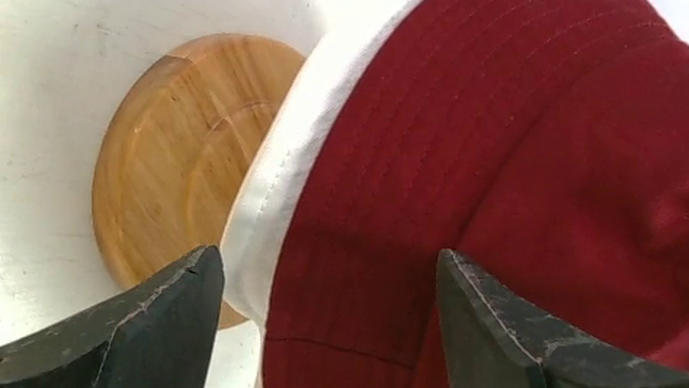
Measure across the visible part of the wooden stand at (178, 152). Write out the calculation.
True size ≈ 12.3 cm
Edge pixels: (118, 281), (233, 35)
Size in pixels = √((233 - 118)² + (281 - 35)²) = 272 px
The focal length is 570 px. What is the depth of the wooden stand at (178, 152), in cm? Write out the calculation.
Distance = focal length · true size / size in pixels = 570 · 12.3 / 272 = 25.8 cm
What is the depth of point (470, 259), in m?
0.130
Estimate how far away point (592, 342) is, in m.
0.085
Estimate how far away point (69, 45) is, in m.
0.221
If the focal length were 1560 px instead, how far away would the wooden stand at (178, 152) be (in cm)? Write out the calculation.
Distance = focal length · true size / size in pixels = 1560 · 12.3 / 272 = 70.5 cm
